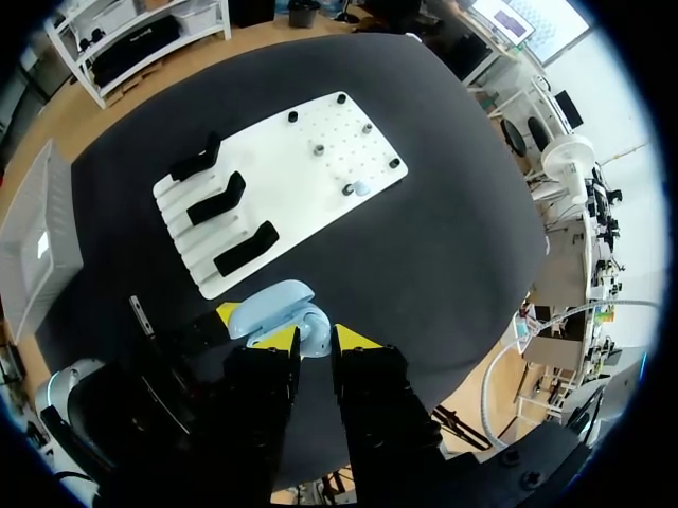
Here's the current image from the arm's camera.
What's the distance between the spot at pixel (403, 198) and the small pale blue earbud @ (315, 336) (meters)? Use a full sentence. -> The distance of the spot at pixel (403, 198) from the small pale blue earbud @ (315, 336) is about 0.228 meters.
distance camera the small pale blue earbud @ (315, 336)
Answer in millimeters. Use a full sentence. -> Looking through the camera, the small pale blue earbud @ (315, 336) is about 108 millimeters away.
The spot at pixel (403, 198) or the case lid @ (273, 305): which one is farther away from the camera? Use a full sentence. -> From the camera's viewpoint, the farther of the spot at pixel (403, 198) and the case lid @ (273, 305) is the spot at pixel (403, 198).
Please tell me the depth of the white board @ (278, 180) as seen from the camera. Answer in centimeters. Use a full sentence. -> From where the picture was taken, the white board @ (278, 180) is about 24.1 centimeters away.
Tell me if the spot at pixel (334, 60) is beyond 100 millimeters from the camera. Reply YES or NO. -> YES
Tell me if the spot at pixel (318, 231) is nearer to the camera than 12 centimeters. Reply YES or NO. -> NO
